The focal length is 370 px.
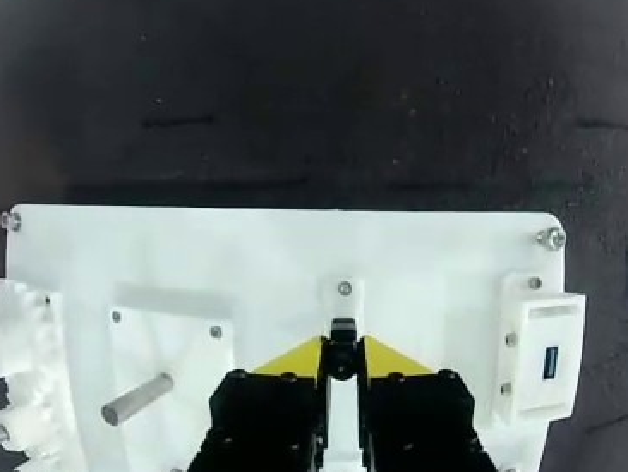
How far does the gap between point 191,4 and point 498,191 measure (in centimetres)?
18.4

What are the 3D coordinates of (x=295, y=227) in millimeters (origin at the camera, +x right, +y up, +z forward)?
(-7, 3, 141)

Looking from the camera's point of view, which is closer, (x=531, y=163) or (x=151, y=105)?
(x=531, y=163)

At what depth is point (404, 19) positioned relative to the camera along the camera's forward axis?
0.483 feet

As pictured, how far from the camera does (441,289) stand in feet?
0.434

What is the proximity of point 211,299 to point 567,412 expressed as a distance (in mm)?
150

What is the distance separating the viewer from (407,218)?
0.135m

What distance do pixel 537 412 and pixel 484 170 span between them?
103mm

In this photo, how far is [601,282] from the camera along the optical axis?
0.130 meters

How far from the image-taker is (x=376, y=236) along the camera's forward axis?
137mm

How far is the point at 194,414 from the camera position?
0.137 meters

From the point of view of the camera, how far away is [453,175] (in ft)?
0.463

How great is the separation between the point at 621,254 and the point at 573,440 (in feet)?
0.321

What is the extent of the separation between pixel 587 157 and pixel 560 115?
0.024 m

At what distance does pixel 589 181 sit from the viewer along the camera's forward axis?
5.22 inches

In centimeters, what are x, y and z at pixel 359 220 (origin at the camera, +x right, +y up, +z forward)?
(1.7, 0.6, 13.8)

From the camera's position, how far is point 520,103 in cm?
13.9

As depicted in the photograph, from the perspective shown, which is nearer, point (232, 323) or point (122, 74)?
point (232, 323)

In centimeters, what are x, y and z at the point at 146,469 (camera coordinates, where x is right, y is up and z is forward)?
(-8.6, -11.6, 13.9)

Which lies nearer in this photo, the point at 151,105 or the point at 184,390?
the point at 184,390

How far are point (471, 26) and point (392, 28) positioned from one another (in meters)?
0.040
